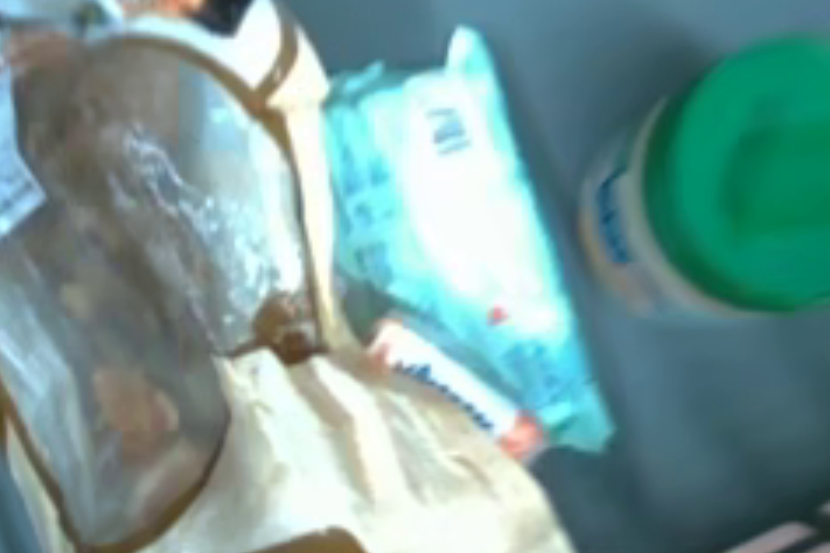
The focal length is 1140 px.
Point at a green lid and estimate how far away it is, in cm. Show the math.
Pixel: (789, 162)
Opposite edges: (758, 48), (814, 301)
Size in pixels = sqrt((814 - 758)^2 + (301 - 48)^2) = 259 px
True size: about 6.3 cm
Depth = focal length * true size / size in pixels = 1140 * 6.3 / 259 = 27.7 cm
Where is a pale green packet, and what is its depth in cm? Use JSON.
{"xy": [439, 229], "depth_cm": 32.3}
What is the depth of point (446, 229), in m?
0.323
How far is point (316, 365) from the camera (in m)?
0.279
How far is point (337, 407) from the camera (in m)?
0.273
